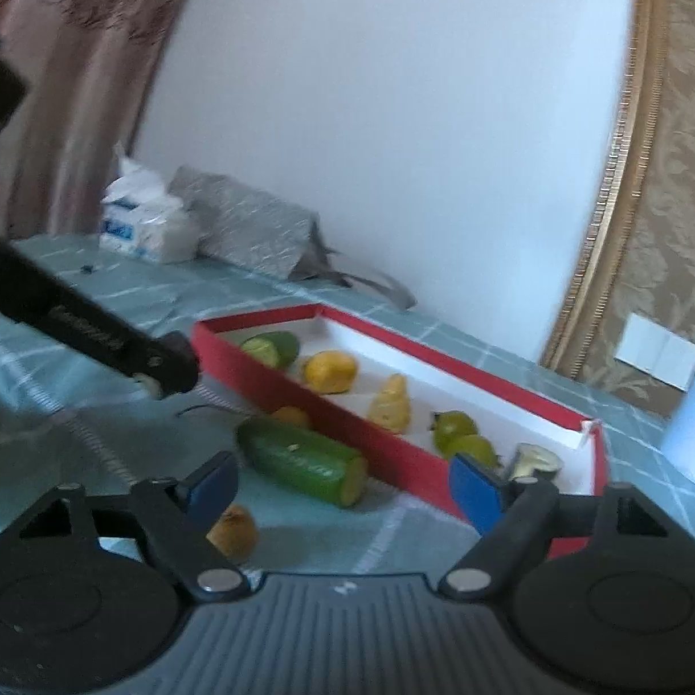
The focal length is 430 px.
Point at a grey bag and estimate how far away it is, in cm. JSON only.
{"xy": [257, 231], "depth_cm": 64.5}
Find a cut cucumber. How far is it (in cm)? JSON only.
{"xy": [310, 462], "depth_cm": 21.5}
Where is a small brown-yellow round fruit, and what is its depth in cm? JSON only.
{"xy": [234, 535], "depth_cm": 15.6}
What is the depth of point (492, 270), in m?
0.813
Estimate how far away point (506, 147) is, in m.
0.746
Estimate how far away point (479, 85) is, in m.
0.732
